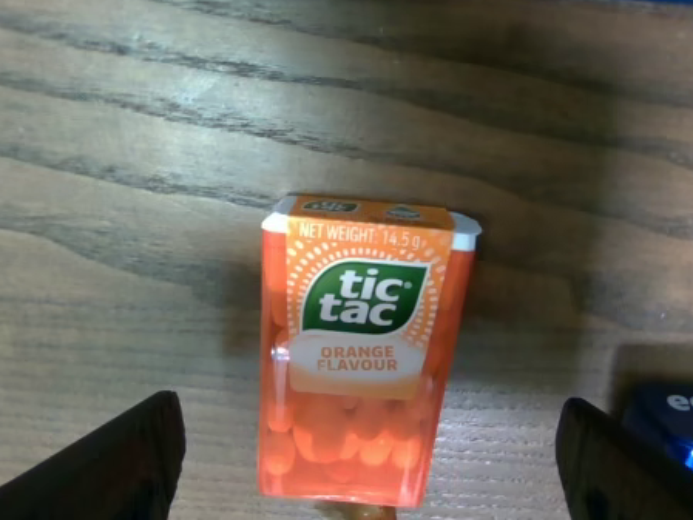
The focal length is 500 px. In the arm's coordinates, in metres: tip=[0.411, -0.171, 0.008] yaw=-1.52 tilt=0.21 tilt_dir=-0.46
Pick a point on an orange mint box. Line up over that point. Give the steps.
Orange mint box: pixel (358, 357)
Going straight down, the gripper lands at: (360, 419)
Gap right in the image ≈ 0.000 m
Gap up in the image ≈ 0.014 m
Image right, in the arm's axes = (cos(yaw), sin(yaw)) = (cos(-1.52), sin(-1.52)) = (0.051, -0.999)
Image up, in the arm's axes = (-sin(yaw), cos(yaw)) = (0.999, 0.051)
Move = gap right · image right + gap up · image up = 0.000 · (0.051, -0.999) + 0.014 · (0.999, 0.051) = (0.014, 0.001) m
New position = tip + move = (0.411, -0.171) + (0.014, 0.001) = (0.425, -0.170) m
Distance to move = √(0.014² + 0.001²) = 0.014 m
Already lined up (within 0.02 m)? 0.014 < 0.02, so yes
